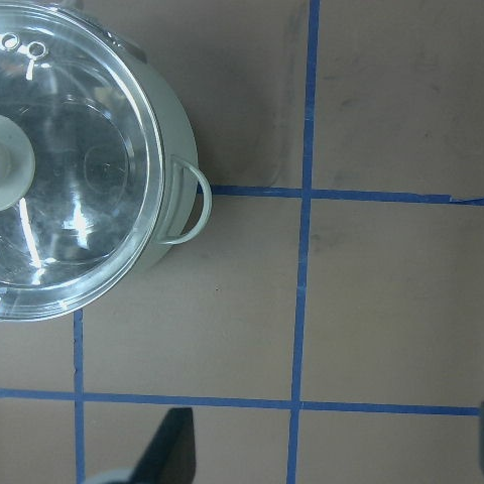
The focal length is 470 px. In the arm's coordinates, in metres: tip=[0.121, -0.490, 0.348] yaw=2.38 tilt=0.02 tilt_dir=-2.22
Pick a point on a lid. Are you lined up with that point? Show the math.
Lid: pixel (68, 160)
Going straight down, the gripper lands at: (310, 271)
Error right in the image ≈ -0.202 m
Error up in the image ≈ 0.112 m
Image right, in the arm's axes = (cos(yaw), sin(yaw)) = (cos(2.38), sin(2.38)) = (-0.724, 0.690)
Image up, in the arm's axes = (-sin(yaw), cos(yaw)) = (-0.690, -0.724)
Move = error right × image right + error up × image up = -0.202 × (-0.724, 0.690) + 0.112 × (-0.690, -0.724) = (0.069, -0.220) m
Target = tip + move = (0.121, -0.490) + (0.069, -0.220) = (0.190, -0.710) m
Length of the move = √(0.069² + (-0.220)²) = 0.231 m
Lined up (within 0.02 m)? 0.231 ≥ 0.02, so no
